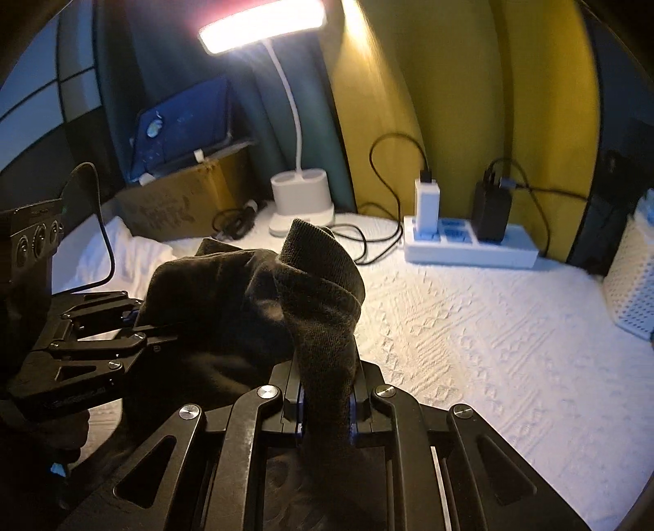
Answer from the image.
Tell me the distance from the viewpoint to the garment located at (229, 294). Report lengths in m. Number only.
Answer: 0.152
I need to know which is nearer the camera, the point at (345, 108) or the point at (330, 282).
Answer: point at (330, 282)
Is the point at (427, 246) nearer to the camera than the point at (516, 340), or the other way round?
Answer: point at (516, 340)
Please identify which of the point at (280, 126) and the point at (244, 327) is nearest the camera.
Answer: point at (244, 327)
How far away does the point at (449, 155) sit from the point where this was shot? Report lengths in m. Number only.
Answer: 0.253
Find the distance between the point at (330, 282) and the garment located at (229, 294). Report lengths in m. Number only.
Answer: 0.087
